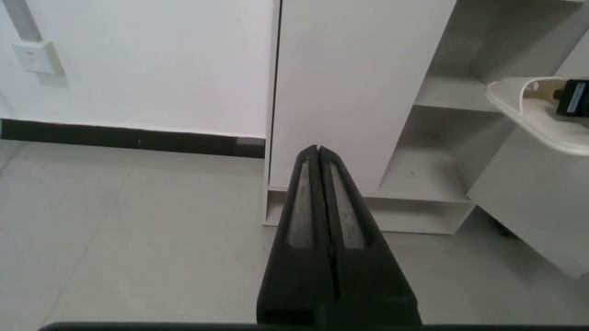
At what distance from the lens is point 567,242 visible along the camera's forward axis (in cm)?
53.9

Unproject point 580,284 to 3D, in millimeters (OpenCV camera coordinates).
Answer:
(707, 289, 723)

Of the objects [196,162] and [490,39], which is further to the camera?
[196,162]

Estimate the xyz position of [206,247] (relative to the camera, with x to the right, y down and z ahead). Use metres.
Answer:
(-0.200, 0.184, 0.684)

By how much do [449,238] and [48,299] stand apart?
92.1 cm

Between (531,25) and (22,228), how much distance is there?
45.26 inches

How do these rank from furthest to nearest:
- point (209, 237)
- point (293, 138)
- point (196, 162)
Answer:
point (196, 162) > point (209, 237) > point (293, 138)

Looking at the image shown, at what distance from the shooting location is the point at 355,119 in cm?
53.9

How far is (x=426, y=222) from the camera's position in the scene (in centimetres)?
79.8

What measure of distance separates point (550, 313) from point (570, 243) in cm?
25.2

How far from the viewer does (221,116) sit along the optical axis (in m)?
0.835

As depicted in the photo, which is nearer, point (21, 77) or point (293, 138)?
point (293, 138)

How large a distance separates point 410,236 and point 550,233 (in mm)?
293

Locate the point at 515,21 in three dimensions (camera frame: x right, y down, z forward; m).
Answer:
(0.451, -0.297, 0.596)

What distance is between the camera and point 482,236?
2.637ft

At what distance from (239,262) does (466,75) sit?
684 mm

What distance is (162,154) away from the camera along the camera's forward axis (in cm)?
86.6

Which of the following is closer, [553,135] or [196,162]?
[553,135]

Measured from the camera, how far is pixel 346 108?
0.523 meters

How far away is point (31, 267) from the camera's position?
610 mm

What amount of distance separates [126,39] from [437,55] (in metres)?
0.746

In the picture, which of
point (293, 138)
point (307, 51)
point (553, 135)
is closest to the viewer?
point (553, 135)

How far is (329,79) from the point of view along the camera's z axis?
1.593 ft
